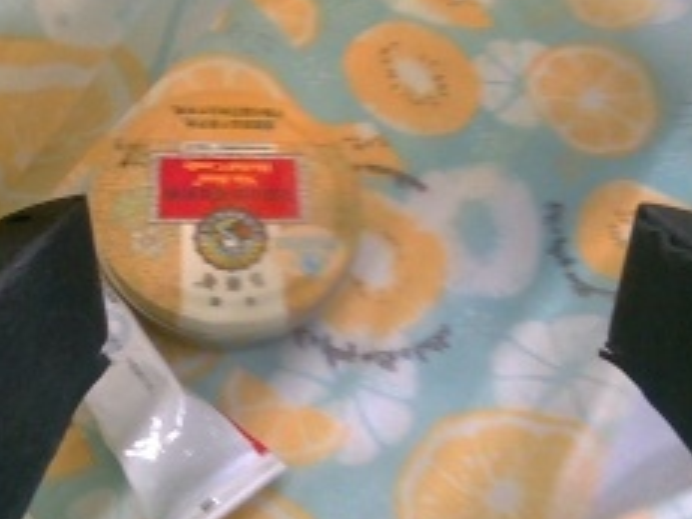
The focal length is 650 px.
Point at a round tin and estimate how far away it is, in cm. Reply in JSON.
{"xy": [223, 223], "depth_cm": 16.7}
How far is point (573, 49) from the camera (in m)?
0.238
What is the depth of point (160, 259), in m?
0.162
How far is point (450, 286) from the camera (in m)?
0.194
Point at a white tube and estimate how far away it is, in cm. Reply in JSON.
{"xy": [175, 448], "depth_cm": 15.0}
